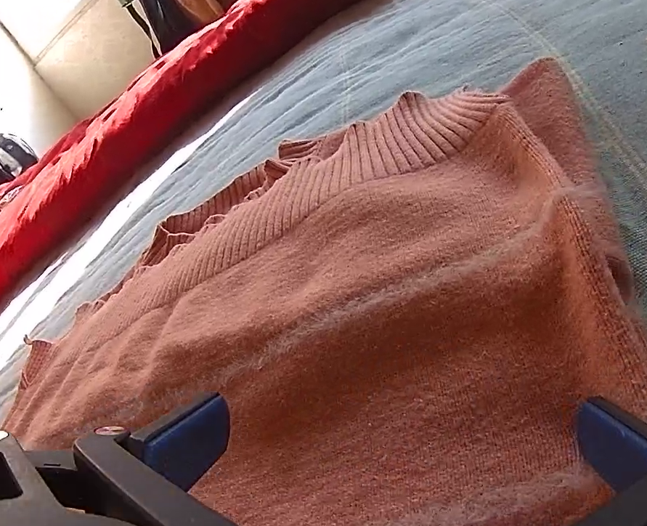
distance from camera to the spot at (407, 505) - 15.6 cm
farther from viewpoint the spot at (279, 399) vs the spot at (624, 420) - the spot at (279, 399)
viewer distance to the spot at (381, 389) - 18.8 cm
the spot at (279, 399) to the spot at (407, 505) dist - 7.3 cm
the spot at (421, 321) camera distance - 19.0 cm
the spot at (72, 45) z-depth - 244.8 cm
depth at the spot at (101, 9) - 233.0 cm
